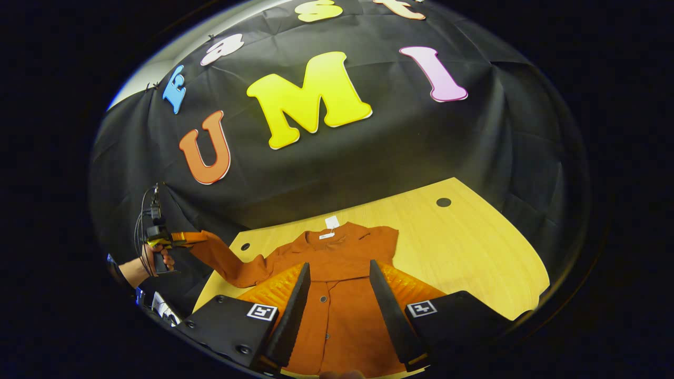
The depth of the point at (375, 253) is 41.5 cm.
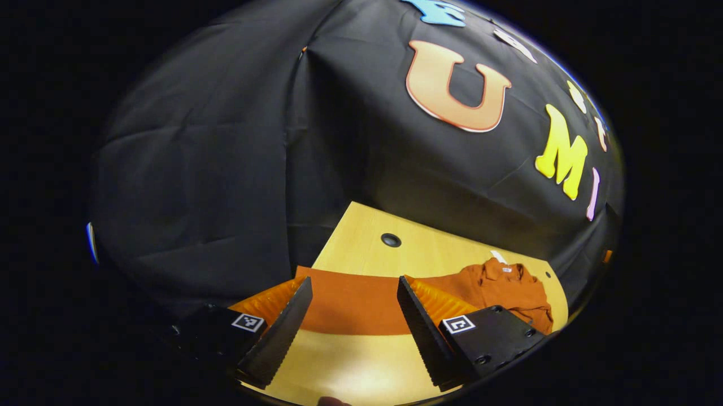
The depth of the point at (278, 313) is 8.3 cm.
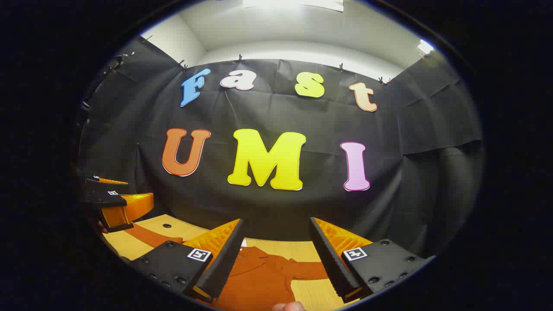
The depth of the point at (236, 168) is 64.2 cm.
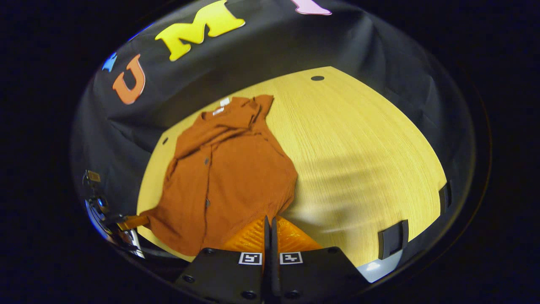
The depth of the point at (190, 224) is 24.2 cm.
